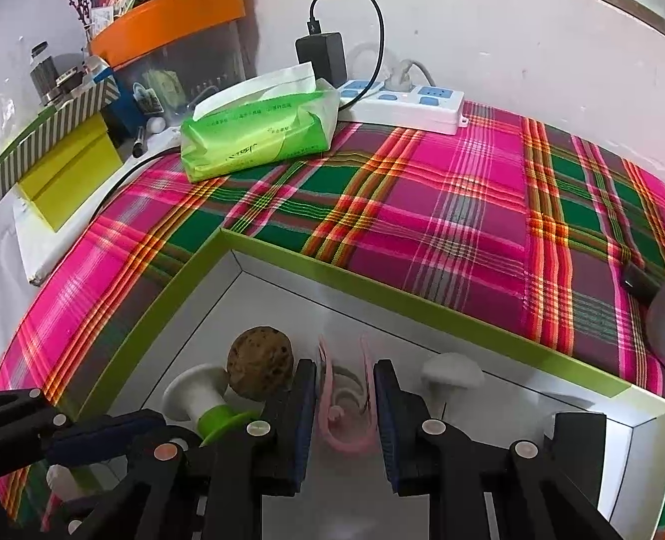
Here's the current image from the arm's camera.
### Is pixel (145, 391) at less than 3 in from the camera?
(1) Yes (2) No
2

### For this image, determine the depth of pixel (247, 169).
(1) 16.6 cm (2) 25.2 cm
2

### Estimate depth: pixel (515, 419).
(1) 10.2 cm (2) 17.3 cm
1

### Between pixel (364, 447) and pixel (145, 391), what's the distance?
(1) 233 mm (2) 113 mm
2

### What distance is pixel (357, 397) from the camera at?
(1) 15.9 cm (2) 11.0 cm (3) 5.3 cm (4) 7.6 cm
2

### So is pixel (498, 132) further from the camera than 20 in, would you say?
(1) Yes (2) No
2

